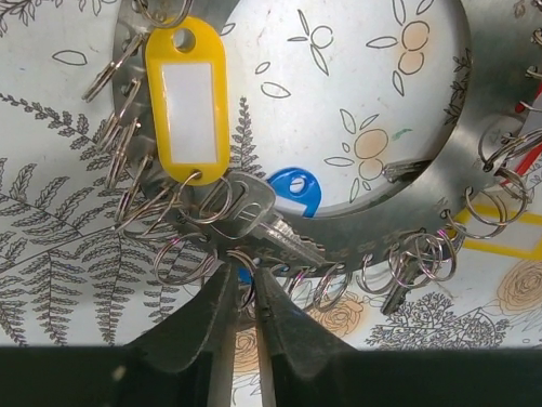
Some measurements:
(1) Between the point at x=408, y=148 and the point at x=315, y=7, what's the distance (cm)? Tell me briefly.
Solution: 6.1 centimeters
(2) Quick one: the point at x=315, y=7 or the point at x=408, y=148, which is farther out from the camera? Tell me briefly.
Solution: The point at x=408, y=148, it's more distant.
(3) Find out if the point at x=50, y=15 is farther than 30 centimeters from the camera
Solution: No.
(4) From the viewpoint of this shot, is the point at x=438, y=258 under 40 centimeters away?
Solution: Yes.
